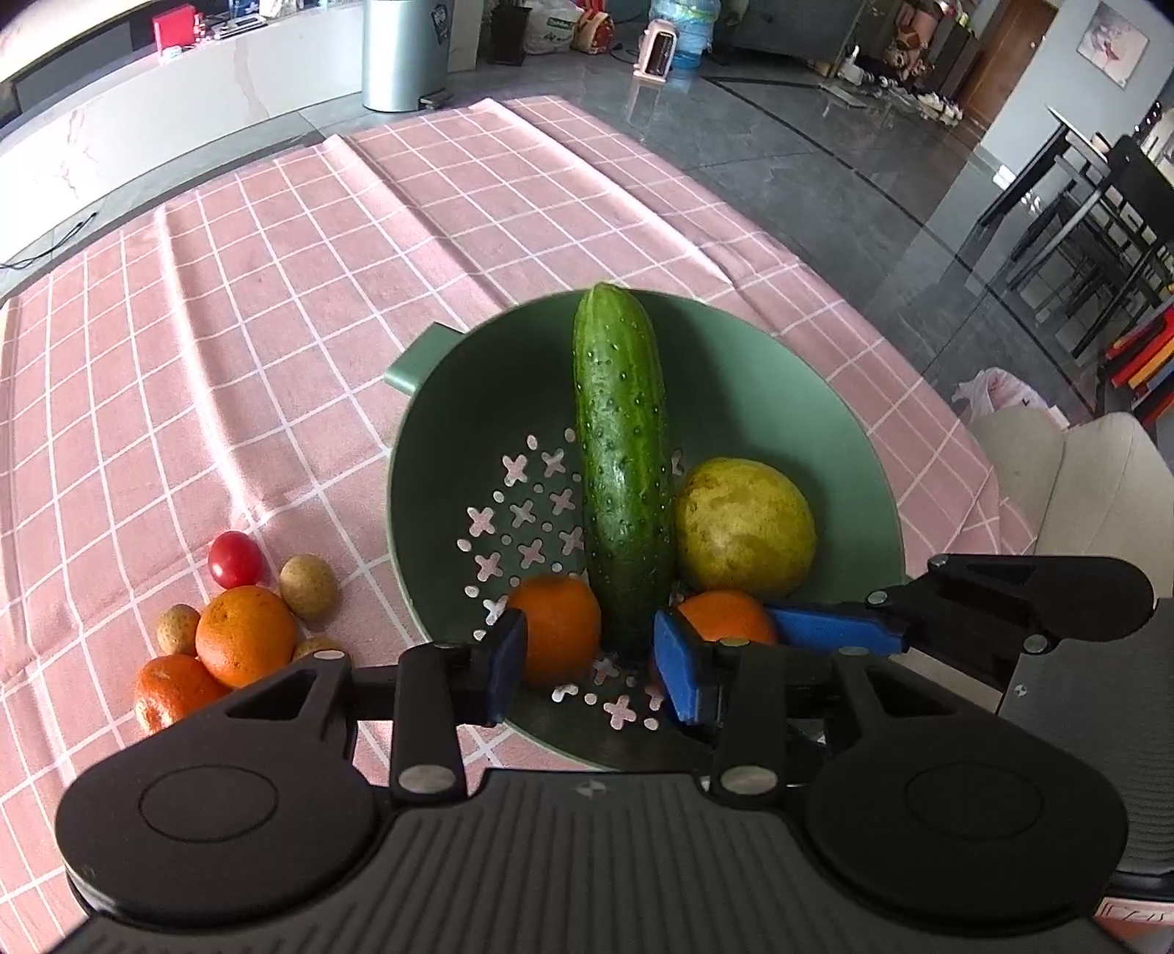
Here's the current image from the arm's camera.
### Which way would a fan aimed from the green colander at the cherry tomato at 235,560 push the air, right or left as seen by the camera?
left

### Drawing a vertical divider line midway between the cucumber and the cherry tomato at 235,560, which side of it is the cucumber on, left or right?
right

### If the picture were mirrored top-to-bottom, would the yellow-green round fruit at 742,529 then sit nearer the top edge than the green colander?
yes

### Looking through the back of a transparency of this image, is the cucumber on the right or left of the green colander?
right

